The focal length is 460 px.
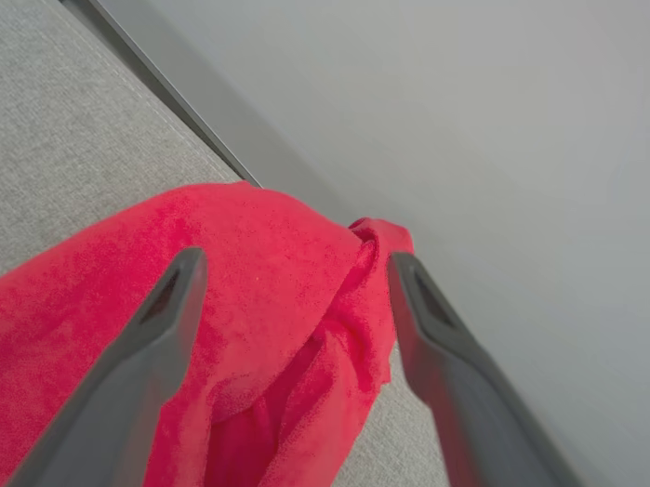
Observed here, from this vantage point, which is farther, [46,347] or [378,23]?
[378,23]

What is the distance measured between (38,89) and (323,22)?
20.9cm

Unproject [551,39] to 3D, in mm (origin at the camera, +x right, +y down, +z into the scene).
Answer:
(111, -101, 230)

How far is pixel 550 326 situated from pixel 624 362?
46 millimetres

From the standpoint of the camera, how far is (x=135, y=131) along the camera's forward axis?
187 mm

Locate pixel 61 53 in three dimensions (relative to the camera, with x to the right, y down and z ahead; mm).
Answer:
(-114, -82, 182)

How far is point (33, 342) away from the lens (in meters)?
0.132

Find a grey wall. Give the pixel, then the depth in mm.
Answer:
(521, 73), 248 mm

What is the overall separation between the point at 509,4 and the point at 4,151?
0.785 feet

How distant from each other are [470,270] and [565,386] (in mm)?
108

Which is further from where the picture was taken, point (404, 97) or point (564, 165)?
point (404, 97)

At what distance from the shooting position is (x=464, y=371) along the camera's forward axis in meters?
0.079

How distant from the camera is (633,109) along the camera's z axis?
0.224 meters

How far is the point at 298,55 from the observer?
13.75 inches

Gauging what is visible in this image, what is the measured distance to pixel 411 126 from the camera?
12.42 inches

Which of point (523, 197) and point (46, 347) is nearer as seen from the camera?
point (46, 347)

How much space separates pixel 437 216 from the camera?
0.344 m

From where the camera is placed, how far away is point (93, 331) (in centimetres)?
13.8
